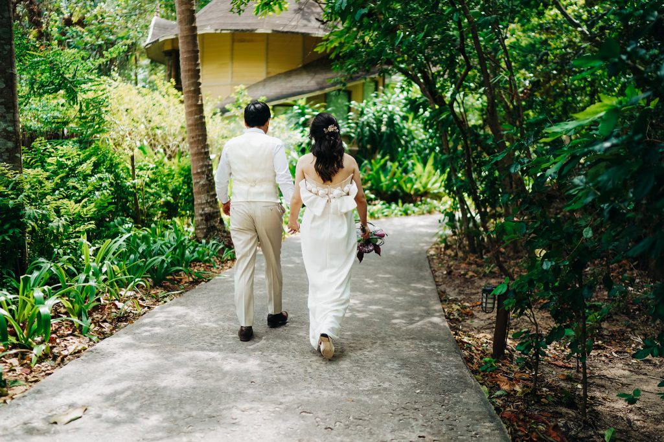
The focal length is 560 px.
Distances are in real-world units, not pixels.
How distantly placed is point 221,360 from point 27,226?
2626 mm

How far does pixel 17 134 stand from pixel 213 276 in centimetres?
286

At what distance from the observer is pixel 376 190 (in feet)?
51.8

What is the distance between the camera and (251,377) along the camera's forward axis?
13.5 ft

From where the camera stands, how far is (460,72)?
28.3 ft

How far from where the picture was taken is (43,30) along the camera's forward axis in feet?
36.2

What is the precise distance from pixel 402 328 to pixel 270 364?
1626mm

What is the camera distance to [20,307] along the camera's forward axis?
4684 mm

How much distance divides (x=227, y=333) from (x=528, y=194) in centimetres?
286

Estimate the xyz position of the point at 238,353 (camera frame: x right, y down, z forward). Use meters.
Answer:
(-0.76, 1.09, 4.59)

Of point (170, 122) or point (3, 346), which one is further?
point (170, 122)

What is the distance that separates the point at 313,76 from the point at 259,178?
14602mm

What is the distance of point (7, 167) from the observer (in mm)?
5641

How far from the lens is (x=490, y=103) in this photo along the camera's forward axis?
20.9 feet

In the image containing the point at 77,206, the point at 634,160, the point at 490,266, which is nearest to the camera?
the point at 634,160

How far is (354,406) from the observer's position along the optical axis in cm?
370

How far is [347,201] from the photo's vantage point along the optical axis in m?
4.77

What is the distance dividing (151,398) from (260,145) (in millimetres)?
2271

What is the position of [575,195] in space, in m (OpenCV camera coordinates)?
(1.24, -0.13, 2.85)

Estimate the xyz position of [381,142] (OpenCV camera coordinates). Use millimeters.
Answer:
(1451, -2310, 16531)

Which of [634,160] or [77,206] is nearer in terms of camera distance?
[634,160]

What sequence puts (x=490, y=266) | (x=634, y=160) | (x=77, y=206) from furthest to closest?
(x=490, y=266) → (x=77, y=206) → (x=634, y=160)

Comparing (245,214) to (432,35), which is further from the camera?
(432,35)
